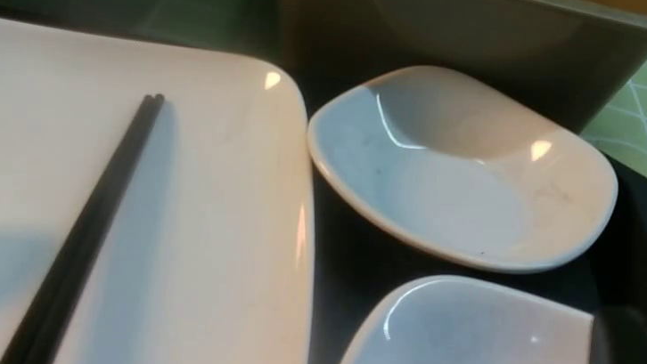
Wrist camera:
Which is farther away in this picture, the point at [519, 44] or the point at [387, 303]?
The point at [519, 44]
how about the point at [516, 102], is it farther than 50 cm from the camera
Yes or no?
No
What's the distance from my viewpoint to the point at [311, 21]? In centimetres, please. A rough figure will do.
37 cm
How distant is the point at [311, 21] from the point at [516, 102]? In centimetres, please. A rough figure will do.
10 cm
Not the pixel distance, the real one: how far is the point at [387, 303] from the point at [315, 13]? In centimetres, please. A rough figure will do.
17 cm
